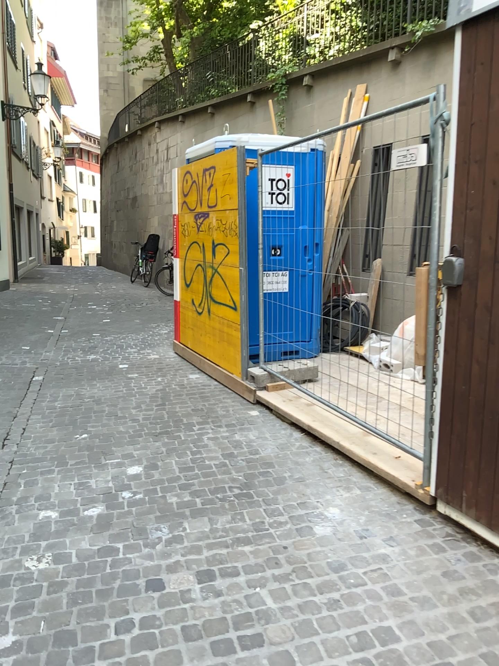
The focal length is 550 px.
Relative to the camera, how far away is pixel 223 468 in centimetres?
344

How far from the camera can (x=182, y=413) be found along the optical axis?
441 cm

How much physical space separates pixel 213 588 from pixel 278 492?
91 centimetres

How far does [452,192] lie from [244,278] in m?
2.46

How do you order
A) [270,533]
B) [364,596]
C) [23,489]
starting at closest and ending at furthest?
[364,596] < [270,533] < [23,489]

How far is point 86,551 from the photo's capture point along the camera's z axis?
101 inches

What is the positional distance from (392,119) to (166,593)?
251 centimetres

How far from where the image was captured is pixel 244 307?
15.7 ft

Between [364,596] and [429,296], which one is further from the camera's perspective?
[429,296]

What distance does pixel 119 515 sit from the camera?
288 cm

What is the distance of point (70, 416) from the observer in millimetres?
4352

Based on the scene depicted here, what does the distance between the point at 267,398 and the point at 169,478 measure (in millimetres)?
1351

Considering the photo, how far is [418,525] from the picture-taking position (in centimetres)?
275

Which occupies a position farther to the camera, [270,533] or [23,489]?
[23,489]

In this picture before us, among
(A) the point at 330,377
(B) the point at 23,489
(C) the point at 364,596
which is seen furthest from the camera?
(A) the point at 330,377

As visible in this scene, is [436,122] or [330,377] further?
[330,377]

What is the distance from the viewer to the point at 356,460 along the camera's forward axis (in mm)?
3396

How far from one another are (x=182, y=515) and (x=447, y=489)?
1.34m

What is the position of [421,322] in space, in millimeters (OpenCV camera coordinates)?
(852, -42, 2768)

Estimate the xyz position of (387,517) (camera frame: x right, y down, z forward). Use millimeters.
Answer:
(698, 952, 2826)

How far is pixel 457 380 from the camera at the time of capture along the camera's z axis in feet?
8.43

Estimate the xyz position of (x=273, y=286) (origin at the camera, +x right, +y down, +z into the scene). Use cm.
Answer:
(19, -39, 482)

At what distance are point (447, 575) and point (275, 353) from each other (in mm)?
2769
